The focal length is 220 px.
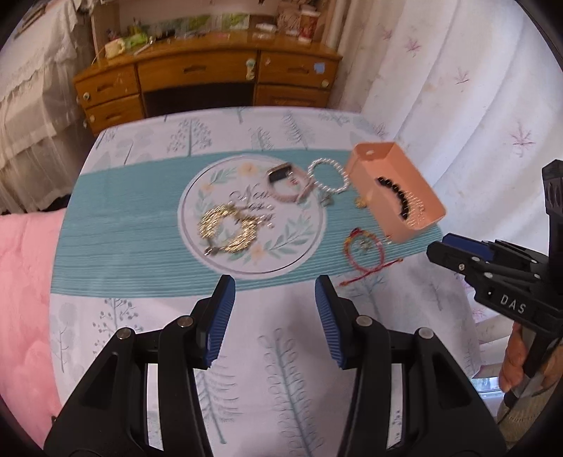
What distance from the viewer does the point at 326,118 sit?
458mm

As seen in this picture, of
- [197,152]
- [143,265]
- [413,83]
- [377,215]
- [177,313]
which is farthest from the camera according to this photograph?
[413,83]

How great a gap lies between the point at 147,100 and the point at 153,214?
2.564 feet

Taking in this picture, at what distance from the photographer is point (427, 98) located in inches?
15.17

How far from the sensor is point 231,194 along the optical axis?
1.001 feet

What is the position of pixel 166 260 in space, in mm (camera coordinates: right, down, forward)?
(-136, 48, 241)

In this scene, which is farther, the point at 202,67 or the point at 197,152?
the point at 202,67

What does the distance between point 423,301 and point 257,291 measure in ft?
0.80

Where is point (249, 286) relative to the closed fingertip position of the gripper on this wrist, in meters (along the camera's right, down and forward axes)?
(-0.030, 0.040, 0.110)

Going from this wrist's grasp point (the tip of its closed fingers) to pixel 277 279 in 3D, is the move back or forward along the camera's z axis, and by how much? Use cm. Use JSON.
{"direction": "forward", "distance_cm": 11.9}

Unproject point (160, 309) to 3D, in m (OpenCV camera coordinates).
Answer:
(-0.133, 0.101, 0.209)

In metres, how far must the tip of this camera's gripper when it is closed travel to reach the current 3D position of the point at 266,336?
0.12

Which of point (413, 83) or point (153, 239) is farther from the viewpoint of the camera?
point (413, 83)

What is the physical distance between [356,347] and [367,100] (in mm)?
758

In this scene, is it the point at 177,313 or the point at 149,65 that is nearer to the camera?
the point at 177,313

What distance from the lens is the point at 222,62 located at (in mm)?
657

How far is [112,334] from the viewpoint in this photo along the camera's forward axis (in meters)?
0.18

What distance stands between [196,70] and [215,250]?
31.12 inches

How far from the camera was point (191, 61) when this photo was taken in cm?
62.2

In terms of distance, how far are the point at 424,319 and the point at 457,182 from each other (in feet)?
1.04

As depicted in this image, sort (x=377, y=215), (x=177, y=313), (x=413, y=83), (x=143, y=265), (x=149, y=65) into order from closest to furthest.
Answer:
1. (x=177, y=313)
2. (x=143, y=265)
3. (x=377, y=215)
4. (x=413, y=83)
5. (x=149, y=65)

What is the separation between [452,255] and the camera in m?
0.13

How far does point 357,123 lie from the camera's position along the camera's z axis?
47.3 centimetres

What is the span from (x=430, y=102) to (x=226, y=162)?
0.52 metres

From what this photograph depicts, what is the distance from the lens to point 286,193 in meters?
0.32

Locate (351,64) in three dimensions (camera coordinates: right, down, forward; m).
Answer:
(0.301, -0.626, 0.659)

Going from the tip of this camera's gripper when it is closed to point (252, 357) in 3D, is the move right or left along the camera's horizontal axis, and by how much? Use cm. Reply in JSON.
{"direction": "left", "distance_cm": 2.6}
